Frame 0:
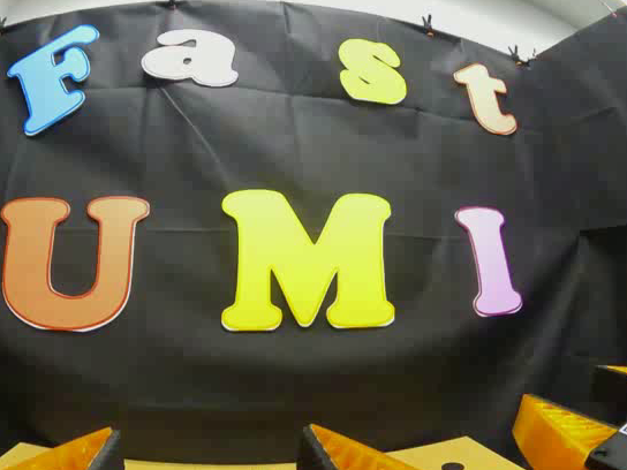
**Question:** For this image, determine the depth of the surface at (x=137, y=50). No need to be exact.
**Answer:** roughly 74 centimeters

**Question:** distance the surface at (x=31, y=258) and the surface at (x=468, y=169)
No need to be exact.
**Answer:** roughly 105 centimeters

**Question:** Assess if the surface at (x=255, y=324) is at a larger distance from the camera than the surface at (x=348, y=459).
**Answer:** yep

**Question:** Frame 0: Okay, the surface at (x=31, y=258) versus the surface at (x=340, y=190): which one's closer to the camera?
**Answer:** the surface at (x=31, y=258)

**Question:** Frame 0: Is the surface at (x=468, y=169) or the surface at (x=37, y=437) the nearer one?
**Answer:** the surface at (x=37, y=437)

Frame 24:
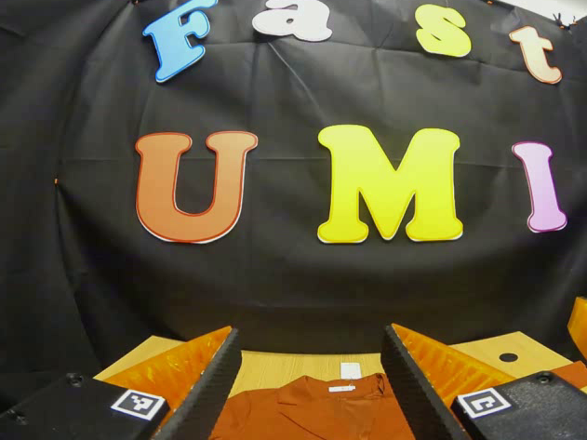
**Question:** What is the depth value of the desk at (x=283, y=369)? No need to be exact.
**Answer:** roughly 65 centimeters

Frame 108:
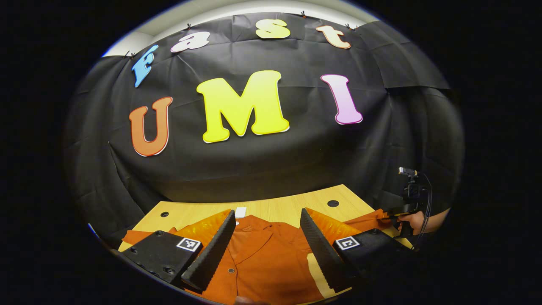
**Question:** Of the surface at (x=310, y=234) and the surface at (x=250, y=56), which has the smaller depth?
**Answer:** the surface at (x=310, y=234)

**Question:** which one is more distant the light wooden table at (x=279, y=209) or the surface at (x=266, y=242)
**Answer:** the light wooden table at (x=279, y=209)

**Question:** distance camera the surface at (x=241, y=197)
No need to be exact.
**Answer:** roughly 63 centimeters

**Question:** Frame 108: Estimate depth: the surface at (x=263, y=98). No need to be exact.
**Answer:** roughly 51 centimeters

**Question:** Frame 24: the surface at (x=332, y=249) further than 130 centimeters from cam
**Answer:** nope

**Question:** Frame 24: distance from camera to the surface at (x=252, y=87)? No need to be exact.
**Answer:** roughly 69 centimeters

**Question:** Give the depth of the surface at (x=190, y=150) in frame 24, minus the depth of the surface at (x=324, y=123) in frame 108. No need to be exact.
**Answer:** 13 centimeters

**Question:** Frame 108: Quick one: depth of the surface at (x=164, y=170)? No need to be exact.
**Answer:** roughly 53 centimeters

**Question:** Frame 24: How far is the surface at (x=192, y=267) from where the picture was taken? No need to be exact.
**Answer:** roughly 69 centimeters

